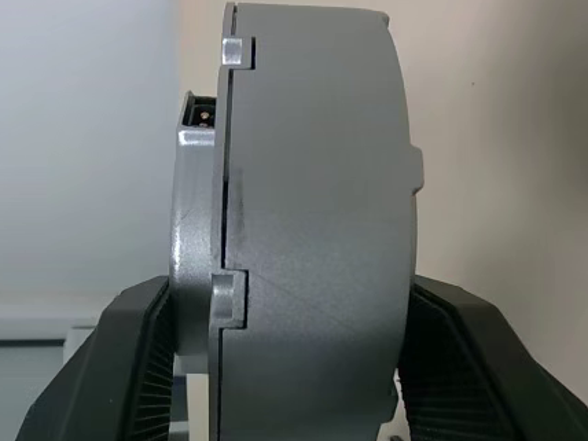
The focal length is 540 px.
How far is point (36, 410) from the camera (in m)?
0.069
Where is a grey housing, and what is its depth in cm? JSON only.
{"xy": [294, 282], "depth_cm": 8.0}
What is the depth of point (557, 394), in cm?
6.5
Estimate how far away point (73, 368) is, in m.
0.073
